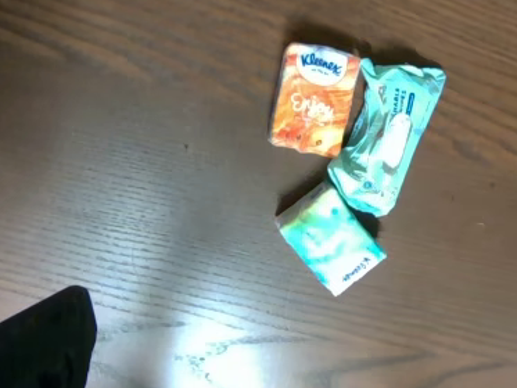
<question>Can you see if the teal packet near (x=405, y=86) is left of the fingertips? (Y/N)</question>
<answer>N</answer>
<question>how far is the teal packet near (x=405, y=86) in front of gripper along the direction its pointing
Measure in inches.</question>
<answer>approximately 9.5 inches</answer>
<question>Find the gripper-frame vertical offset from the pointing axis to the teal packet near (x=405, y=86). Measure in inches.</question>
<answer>down by 1.0 inches</answer>
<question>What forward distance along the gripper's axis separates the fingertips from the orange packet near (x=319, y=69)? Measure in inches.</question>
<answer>approximately 9.2 inches</answer>
